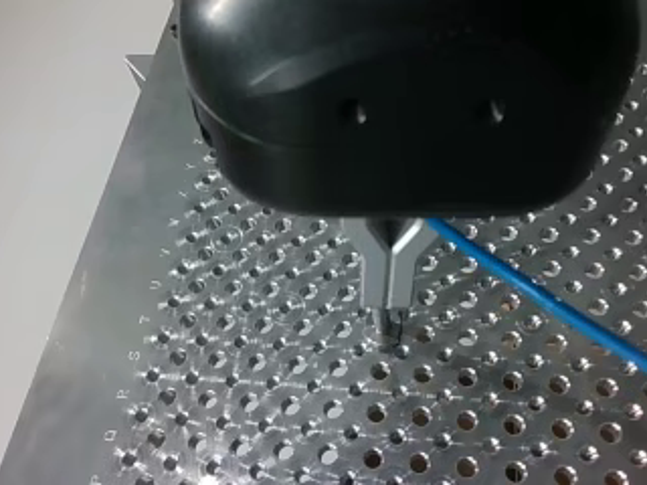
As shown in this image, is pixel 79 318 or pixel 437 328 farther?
pixel 79 318

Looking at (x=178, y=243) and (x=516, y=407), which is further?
(x=178, y=243)

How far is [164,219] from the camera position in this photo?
35.2 cm

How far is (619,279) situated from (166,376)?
225 millimetres

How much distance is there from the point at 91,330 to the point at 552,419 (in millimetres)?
228

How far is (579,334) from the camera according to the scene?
0.926ft

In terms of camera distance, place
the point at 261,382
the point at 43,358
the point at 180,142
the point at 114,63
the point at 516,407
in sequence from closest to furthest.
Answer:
the point at 516,407, the point at 261,382, the point at 43,358, the point at 180,142, the point at 114,63

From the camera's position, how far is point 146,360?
0.306m

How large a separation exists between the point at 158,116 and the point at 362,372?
0.711ft

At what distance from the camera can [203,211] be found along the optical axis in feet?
1.152

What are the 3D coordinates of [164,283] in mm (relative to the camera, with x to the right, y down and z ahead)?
(-84, 22, 329)

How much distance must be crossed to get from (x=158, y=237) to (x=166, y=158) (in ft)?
0.187

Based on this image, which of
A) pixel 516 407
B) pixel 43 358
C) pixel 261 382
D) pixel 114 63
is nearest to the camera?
pixel 516 407

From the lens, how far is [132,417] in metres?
0.291

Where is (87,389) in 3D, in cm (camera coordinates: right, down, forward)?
(-11.5, 7.2, 30.2)

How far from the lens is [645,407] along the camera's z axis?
0.855ft

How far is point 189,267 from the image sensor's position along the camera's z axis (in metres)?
0.334

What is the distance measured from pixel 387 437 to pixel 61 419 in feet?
0.509

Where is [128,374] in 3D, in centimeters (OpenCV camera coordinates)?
(-9.6, 6.5, 30.4)

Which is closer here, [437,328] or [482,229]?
[437,328]

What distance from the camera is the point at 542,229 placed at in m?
0.314

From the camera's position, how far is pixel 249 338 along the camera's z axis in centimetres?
30.5
